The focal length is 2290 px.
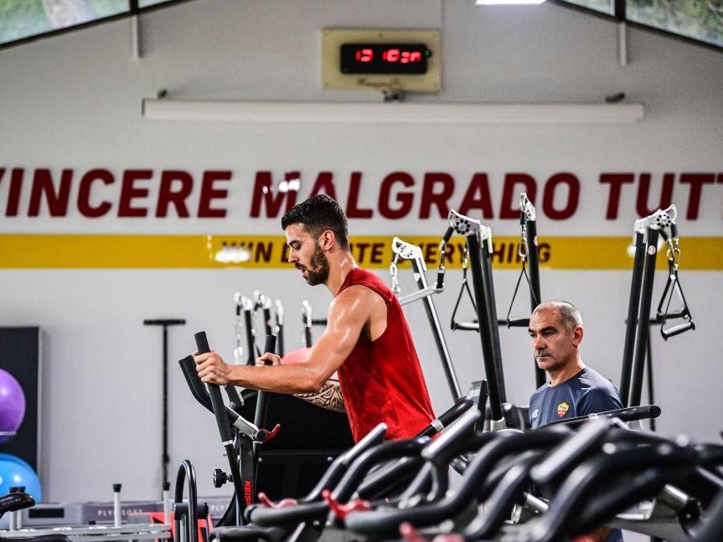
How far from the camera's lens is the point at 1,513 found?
8403 mm

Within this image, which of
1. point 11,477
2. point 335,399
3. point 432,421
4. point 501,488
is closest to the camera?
point 501,488

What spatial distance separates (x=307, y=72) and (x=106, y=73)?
69.8 inches

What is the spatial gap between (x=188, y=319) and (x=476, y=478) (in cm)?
1609

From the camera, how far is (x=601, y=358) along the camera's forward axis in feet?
66.6

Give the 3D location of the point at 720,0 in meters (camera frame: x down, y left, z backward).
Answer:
(-2.39, -3.17, -20.24)

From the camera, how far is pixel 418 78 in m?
20.5

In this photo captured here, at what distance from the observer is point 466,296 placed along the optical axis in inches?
796

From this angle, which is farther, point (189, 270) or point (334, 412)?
point (189, 270)

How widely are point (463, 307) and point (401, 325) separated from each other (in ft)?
39.4

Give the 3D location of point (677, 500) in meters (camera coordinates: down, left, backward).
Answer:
(0.51, -0.70, -5.09)

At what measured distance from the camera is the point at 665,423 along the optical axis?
2024 cm

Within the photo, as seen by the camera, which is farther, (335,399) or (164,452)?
(164,452)

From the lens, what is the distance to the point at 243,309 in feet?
52.4

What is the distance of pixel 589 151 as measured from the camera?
20.8 m

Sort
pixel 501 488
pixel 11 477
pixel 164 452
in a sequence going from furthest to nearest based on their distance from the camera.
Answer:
1. pixel 164 452
2. pixel 11 477
3. pixel 501 488

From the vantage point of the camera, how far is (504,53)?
68.2ft

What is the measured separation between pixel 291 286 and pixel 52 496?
2.77 metres

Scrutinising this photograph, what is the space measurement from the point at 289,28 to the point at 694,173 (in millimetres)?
3938

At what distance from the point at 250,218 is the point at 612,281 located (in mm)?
3284

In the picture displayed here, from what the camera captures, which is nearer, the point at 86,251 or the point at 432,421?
the point at 432,421

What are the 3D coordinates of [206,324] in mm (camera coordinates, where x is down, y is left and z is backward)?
(459, 1328, -19646)

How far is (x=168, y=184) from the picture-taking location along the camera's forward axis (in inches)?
784
